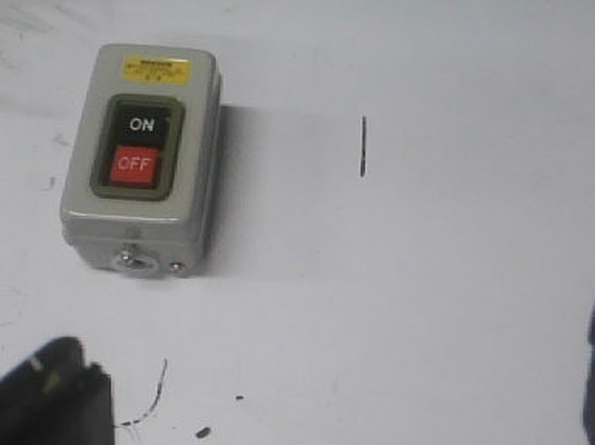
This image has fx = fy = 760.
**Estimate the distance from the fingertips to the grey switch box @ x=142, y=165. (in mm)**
I'd put it at 223 millimetres.

